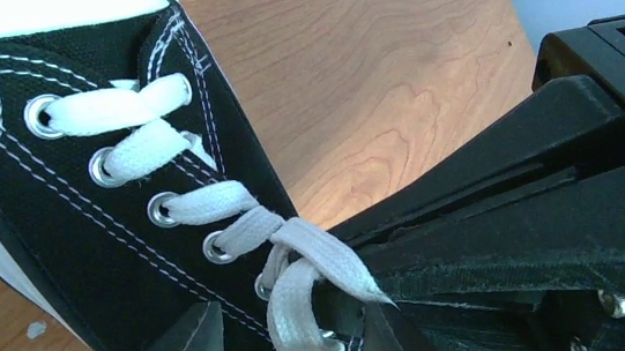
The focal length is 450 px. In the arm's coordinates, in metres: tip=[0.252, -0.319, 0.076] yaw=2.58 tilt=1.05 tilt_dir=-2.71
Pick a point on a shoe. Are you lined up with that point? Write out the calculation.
Shoe: pixel (99, 166)
Where the gripper would land if lowered straight down: (294, 331)
Offset right in the picture ~ -0.036 m
Offset up in the picture ~ 0.035 m
Picture right, in the arm's axes = (cos(yaw), sin(yaw)) = (cos(2.58), sin(2.58)) = (-0.846, 0.533)
Picture up, in the arm's axes = (-sin(yaw), cos(yaw)) = (-0.533, -0.846)
Move = offset right * picture right + offset up * picture up = -0.036 * (-0.846, 0.533) + 0.035 * (-0.533, -0.846) = (0.012, -0.049) m
Target = tip + move = (0.252, -0.319) + (0.012, -0.049) = (0.264, -0.368) m
Distance to move = sqrt(0.012**2 + (-0.049)**2) = 0.050 m
Lined up (within 0.02 m)? 0.050 >= 0.02, so no
